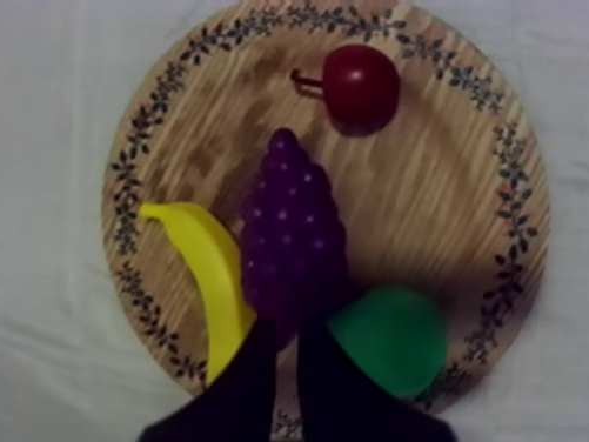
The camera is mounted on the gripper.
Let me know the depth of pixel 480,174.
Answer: about 274 mm
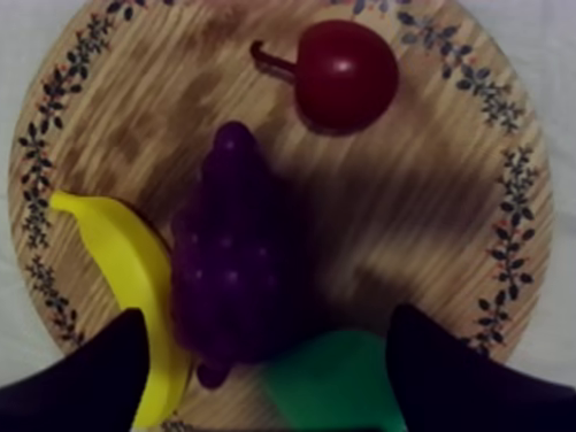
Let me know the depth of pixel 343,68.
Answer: about 175 mm
